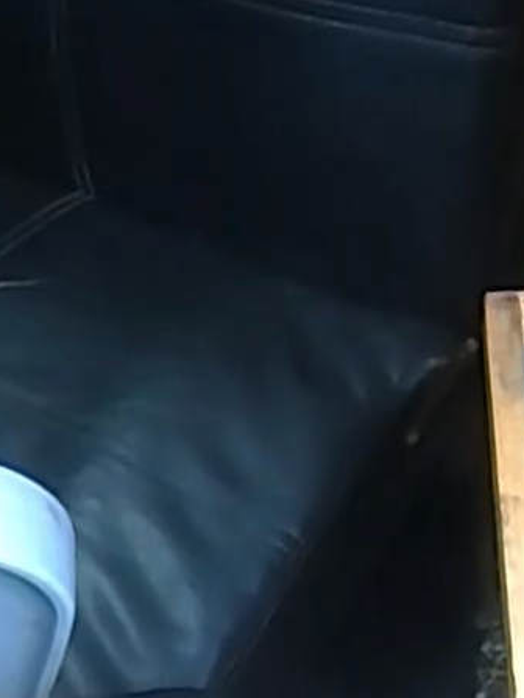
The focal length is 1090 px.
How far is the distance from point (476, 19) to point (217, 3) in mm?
201

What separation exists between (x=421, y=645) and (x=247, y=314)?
1.189ft

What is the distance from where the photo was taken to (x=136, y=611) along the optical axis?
0.740m

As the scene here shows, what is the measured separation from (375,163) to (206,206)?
0.529 ft

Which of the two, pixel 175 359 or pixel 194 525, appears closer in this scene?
pixel 194 525

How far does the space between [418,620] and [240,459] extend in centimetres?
30.7

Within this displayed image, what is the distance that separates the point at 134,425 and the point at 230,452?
73 millimetres

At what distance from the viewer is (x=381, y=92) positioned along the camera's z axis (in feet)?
2.584

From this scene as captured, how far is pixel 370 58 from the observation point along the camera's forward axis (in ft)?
2.536

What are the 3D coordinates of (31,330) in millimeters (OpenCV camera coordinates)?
(-179, -13, 889)

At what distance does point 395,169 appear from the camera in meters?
0.810

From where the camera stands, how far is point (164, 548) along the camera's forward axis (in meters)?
0.759

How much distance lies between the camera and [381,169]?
0.815m

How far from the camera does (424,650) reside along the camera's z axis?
3.240 feet

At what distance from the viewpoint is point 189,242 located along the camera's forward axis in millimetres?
918

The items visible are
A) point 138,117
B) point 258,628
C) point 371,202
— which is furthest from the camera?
point 138,117

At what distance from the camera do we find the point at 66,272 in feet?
3.038

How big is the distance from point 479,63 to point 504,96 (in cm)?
2.8

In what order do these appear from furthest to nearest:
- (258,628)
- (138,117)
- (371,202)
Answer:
(138,117) → (371,202) → (258,628)

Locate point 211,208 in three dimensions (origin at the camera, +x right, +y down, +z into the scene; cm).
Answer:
(-4.0, -11.3, 91.3)

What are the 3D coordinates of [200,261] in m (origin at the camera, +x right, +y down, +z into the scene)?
(-0.048, -0.069, 0.906)

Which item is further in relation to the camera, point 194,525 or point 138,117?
point 138,117
